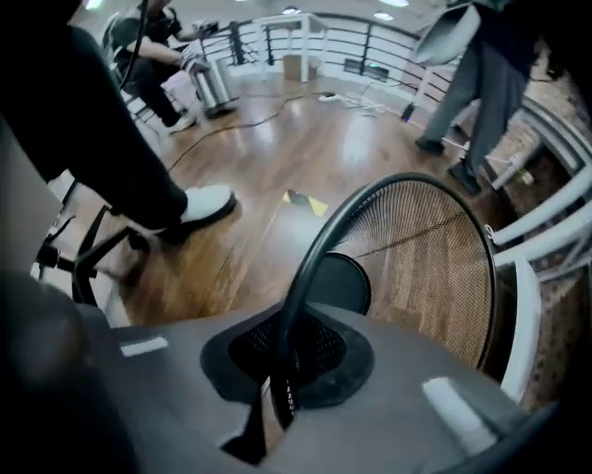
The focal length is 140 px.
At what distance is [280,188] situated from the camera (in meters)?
0.431

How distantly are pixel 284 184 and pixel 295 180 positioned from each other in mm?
39

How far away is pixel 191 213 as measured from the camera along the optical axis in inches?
13.99

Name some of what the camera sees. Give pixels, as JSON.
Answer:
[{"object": "wooden floor", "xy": [260, 140]}, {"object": "wastebasket", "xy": [435, 251]}]

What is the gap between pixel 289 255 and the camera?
0.353m

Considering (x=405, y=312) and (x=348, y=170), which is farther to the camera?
(x=348, y=170)

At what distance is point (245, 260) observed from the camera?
34.6 cm

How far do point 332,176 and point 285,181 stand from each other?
0.163 m

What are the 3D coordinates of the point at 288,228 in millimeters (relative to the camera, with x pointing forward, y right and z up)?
(380, -21, 16)

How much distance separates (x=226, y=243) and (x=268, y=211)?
5.95 inches

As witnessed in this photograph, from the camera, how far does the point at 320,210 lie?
1.318 feet

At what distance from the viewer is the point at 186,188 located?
1.446 feet

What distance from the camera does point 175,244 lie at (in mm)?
359

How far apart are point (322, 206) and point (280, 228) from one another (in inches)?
5.48

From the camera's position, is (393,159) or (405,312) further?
(393,159)

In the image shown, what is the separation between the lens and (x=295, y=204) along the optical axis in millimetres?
409

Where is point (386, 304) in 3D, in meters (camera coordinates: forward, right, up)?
(0.307, 0.237, -0.184)
